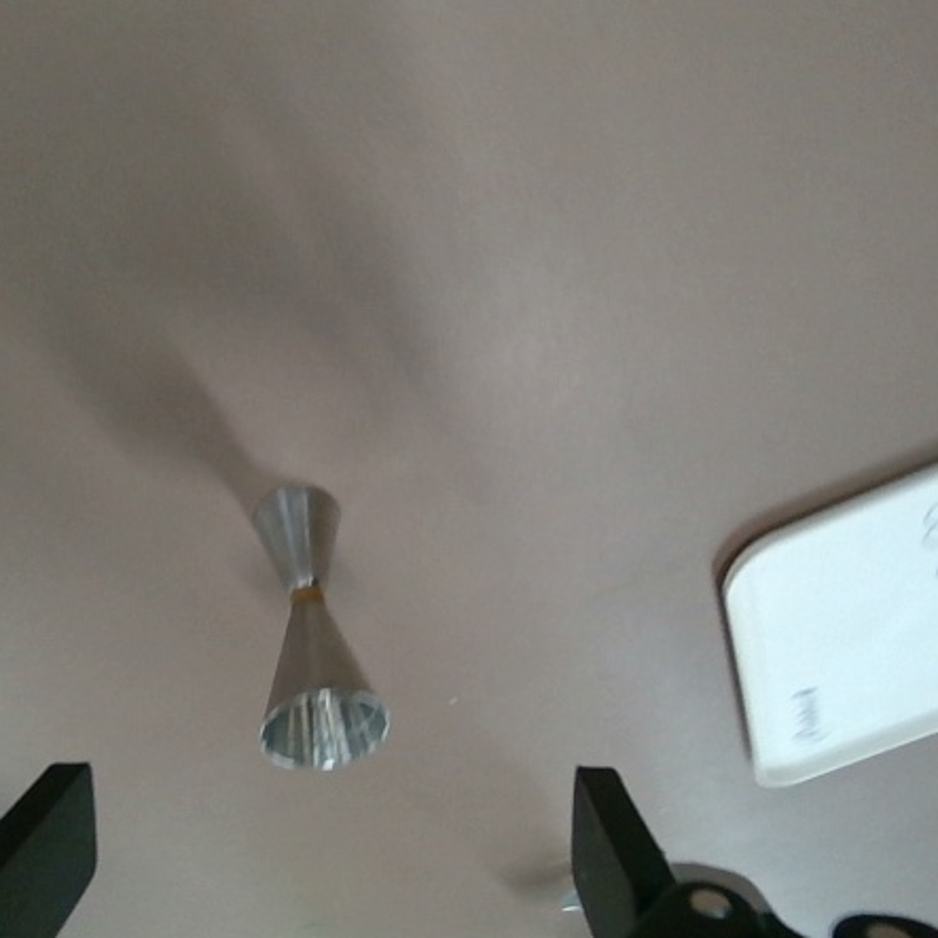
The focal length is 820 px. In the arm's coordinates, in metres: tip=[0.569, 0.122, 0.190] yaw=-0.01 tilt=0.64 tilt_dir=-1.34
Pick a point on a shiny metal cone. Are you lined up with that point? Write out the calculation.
Shiny metal cone: pixel (325, 723)
Where the gripper would land if it went straight down: (260, 334)
Gap right in the image ≈ 0.004 m
Gap up in the image ≈ -0.108 m
Image right, in the arm's axes = (cos(yaw), sin(yaw)) = (cos(-0.01), sin(-0.01)) = (1.000, -0.010)
Image up, in the arm's axes = (-sin(yaw), cos(yaw)) = (0.010, 1.000)
Move = gap right · image right + gap up · image up = 0.004 · (1.000, -0.010) + (-0.108) · (0.010, 1.000) = (0.003, -0.108) m
Target = tip + move = (0.569, 0.122) + (0.003, -0.108) = (0.572, 0.014) m
Distance to move = √(0.003² + (-0.108)²) = 0.108 m
Lined up (within 0.02 m)? 0.108 ≥ 0.02, so no
